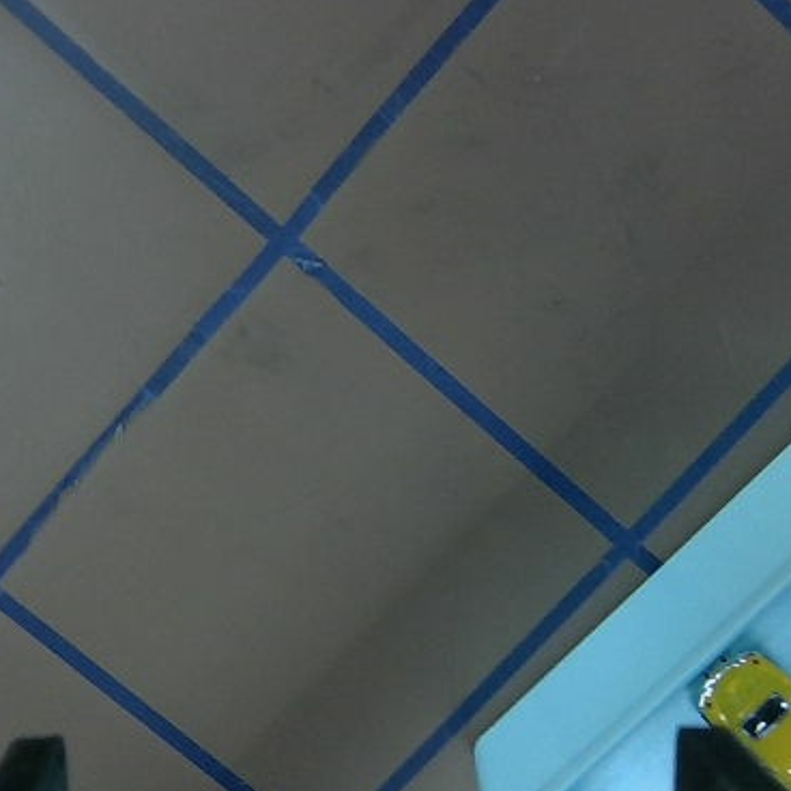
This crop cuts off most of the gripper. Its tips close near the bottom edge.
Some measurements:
> Sideways move to line up with the yellow beetle car, please.
right: 21.9 centimeters
> What's the range from the camera to the yellow beetle car?
50.2 centimeters
